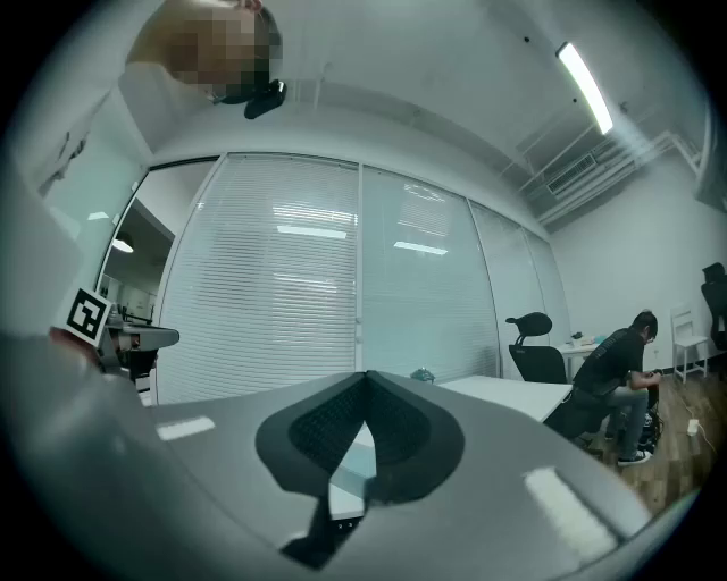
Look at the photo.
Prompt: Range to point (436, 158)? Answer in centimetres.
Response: Approximately 153.7 cm

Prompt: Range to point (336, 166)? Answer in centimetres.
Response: Approximately 115.3 cm

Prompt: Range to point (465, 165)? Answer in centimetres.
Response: Approximately 168.9 cm

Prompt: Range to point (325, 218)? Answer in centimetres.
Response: Approximately 99.8 cm

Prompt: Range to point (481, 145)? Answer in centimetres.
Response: Approximately 164.6 cm

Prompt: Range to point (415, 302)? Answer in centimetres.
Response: Approximately 97.8 cm

